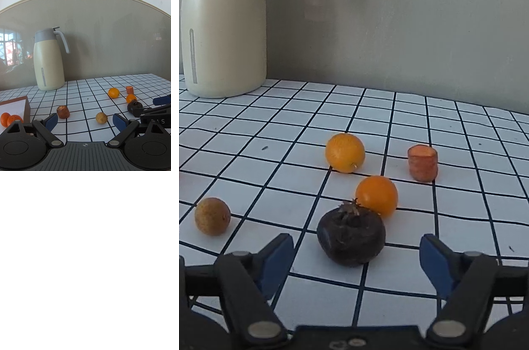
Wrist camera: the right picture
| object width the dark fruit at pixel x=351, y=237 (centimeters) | 4 |
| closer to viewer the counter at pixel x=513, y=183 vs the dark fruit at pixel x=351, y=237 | dark fruit |
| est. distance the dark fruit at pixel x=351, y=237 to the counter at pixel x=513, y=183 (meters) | 0.19 |
